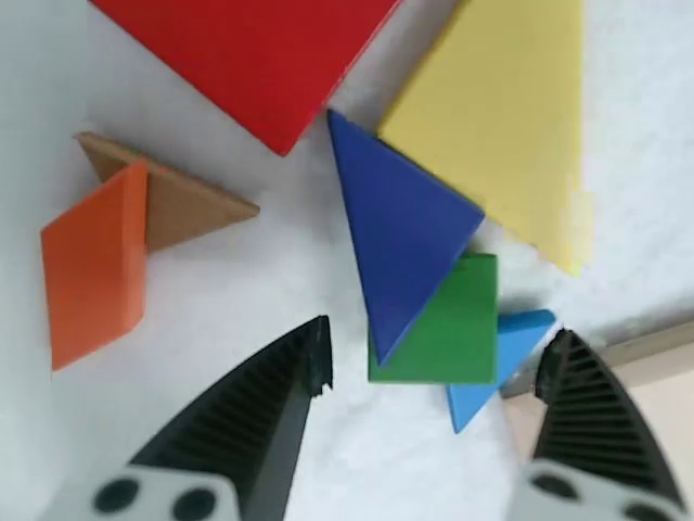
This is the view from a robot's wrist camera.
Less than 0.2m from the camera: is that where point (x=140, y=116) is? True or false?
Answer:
True.
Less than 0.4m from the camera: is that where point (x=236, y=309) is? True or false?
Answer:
True.
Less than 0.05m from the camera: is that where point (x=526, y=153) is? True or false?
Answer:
False.
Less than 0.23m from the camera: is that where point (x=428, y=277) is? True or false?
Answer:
True.
